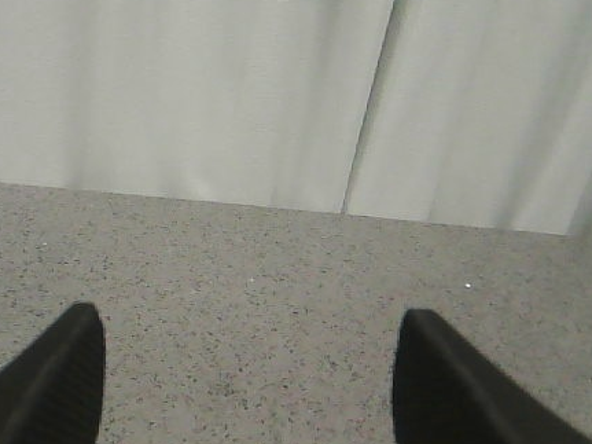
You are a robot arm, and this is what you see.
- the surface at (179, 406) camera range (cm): 39.5
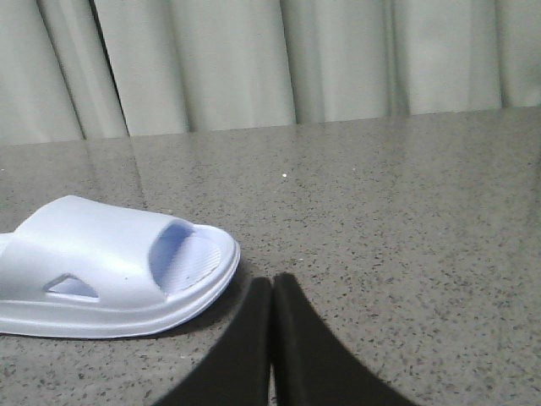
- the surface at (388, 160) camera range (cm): 44.9
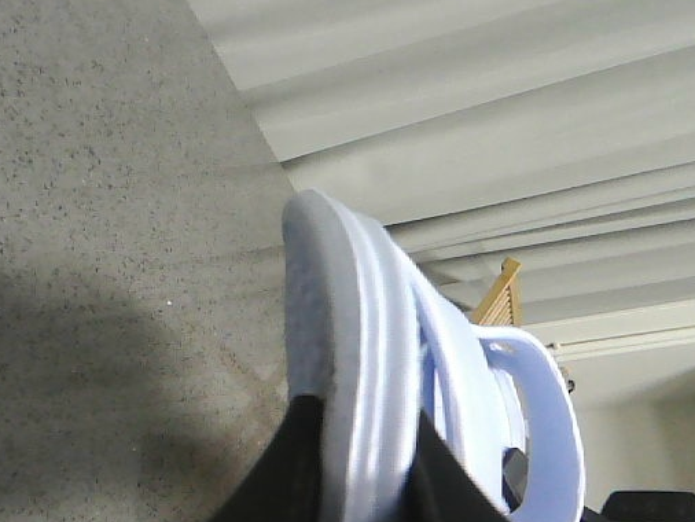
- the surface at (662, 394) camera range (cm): 166.7
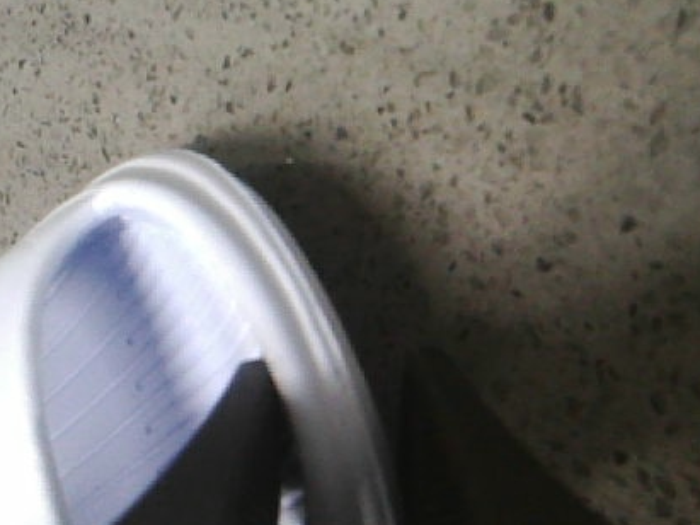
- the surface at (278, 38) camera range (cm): 16.0
